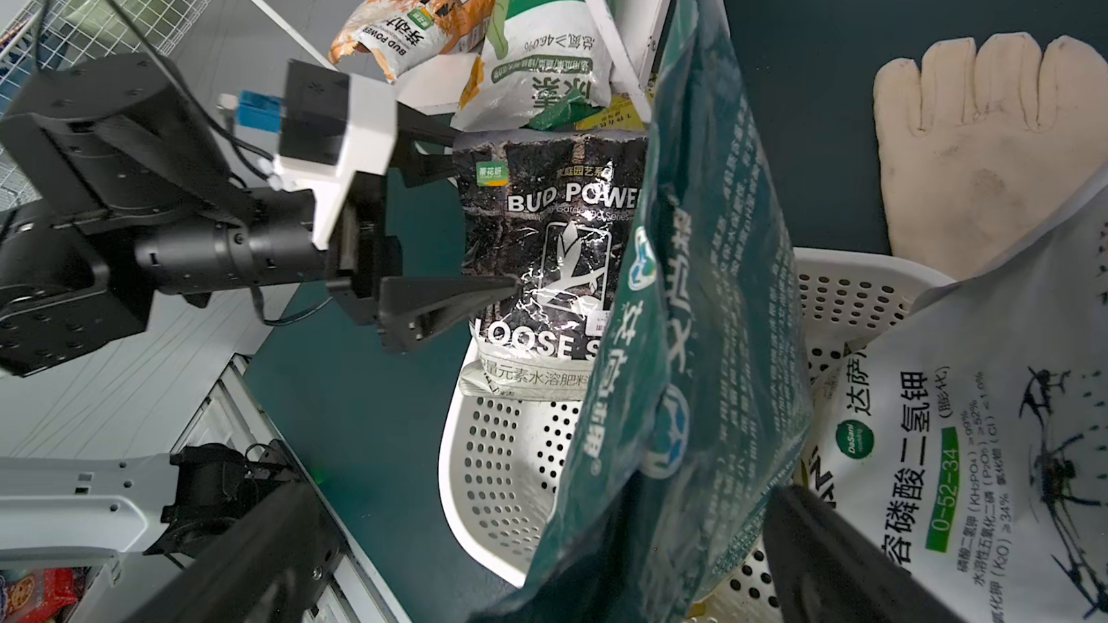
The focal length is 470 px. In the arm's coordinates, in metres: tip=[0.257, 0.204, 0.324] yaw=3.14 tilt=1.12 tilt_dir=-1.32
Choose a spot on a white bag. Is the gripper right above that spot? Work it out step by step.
White bag: at (1041, 455)
Where the gripper would land: (739, 566)
Offset right in the image ~ 0.128 m
Offset up in the image ~ 0.025 m
Image right, in the arm's axes = (cos(yaw), sin(yaw)) = (cos(3.14), sin(3.14)) = (-1.000, 0.002)
Image up, in the arm's axes = (-sin(yaw), cos(yaw)) = (-0.002, -1.000)
Move = offset right * image right + offset up * image up = 0.128 * (-1.000, 0.002) + 0.025 * (-0.002, -1.000) = (-0.128, -0.025) m
Target = tip + move = (0.257, 0.204) + (-0.128, -0.025) = (0.129, 0.179) m
Distance to move = sqrt((-0.128)**2 + (-0.025)**2) = 0.130 m
Lined up (within 0.02 m)? 0.130 >= 0.02, so no
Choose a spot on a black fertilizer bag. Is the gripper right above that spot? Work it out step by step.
Black fertilizer bag: at (555, 246)
Where the gripper would land: (739, 566)
Offset right in the image ~ -0.048 m
Offset up in the image ~ 0.150 m
Image right, in the arm's axes = (cos(yaw), sin(yaw)) = (cos(3.14), sin(3.14)) = (-1.000, 0.002)
Image up, in the arm's axes = (-sin(yaw), cos(yaw)) = (-0.002, -1.000)
Move = offset right * image right + offset up * image up = -0.048 * (-1.000, 0.002) + 0.150 * (-0.002, -1.000) = (0.048, -0.150) m
Target = tip + move = (0.257, 0.204) + (0.048, -0.150) = (0.305, 0.054) m
Distance to move = sqrt(0.048**2 + (-0.150)**2) = 0.157 m
Lined up (within 0.02 m)? 0.157 >= 0.02, so no
